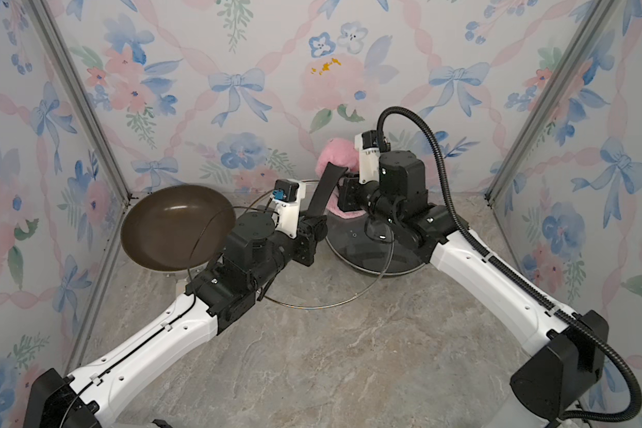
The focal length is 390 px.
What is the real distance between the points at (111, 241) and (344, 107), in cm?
79.9
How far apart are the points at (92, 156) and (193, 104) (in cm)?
32.9
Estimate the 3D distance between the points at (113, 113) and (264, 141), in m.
0.415
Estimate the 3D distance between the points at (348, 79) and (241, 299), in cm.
68.8
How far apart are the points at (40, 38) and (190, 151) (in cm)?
43.2
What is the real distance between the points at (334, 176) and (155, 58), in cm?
55.8
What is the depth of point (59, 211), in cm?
92.3
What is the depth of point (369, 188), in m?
0.680
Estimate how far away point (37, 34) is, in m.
0.842
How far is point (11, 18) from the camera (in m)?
0.768
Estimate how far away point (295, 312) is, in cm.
97.8
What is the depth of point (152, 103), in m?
1.024
